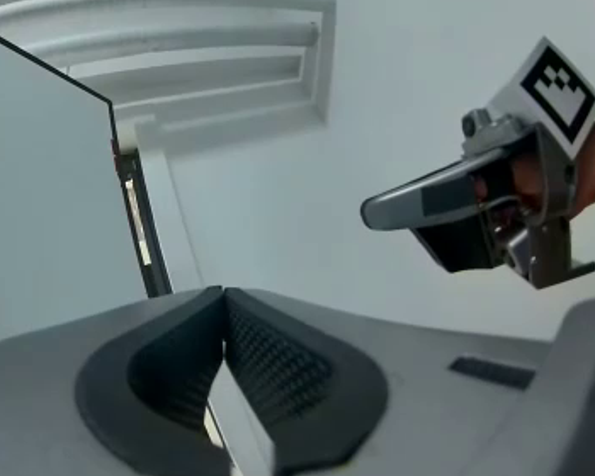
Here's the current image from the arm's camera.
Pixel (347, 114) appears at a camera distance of 129.4 centimeters.
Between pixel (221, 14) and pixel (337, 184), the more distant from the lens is pixel (337, 184).
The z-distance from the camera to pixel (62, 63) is 56.8 centimeters.
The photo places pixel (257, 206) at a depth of 118.2 centimeters.
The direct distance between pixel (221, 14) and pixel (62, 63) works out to 77.5 centimeters.
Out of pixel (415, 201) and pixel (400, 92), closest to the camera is pixel (415, 201).
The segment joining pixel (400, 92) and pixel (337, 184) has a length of 56.5 centimeters.
